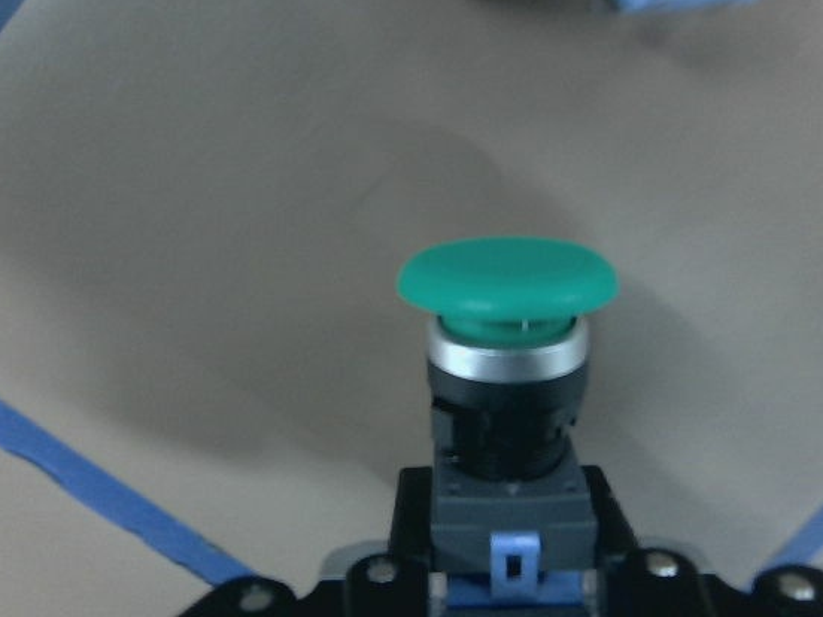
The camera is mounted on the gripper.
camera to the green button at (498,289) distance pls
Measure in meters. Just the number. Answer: 0.126
